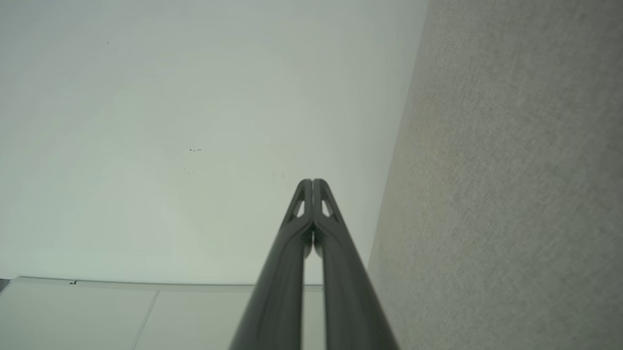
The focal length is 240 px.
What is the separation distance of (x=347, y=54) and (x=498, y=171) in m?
0.46

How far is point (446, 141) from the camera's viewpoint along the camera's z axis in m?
0.23

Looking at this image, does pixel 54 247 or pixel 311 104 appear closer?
pixel 311 104

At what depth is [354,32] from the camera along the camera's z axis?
1.672 feet

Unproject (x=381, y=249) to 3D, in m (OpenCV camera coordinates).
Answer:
(0.135, 0.145, 0.447)

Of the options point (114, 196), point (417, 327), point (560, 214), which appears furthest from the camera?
point (114, 196)

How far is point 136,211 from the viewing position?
0.71 metres

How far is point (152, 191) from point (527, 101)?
0.81 m

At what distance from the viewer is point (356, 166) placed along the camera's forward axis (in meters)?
0.70

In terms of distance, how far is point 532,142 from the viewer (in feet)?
0.46

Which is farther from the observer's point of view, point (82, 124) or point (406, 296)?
point (82, 124)

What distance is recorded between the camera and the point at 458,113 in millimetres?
208

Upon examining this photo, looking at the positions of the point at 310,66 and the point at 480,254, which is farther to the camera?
the point at 310,66

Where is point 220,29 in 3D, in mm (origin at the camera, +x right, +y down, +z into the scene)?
(-193, -309, 502)

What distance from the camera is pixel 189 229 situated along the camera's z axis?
75.2 cm

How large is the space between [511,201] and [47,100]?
90.6cm

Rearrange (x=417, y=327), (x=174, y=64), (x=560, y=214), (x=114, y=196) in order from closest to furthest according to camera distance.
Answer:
(x=560, y=214), (x=417, y=327), (x=174, y=64), (x=114, y=196)

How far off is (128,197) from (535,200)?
878mm

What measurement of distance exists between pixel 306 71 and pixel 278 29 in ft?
0.34

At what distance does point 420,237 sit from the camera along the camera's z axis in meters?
0.28

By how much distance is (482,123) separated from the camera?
179 millimetres

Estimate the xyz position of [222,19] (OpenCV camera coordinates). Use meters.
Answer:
(-0.184, -0.324, 0.491)

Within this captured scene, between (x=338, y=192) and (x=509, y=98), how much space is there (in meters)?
0.60
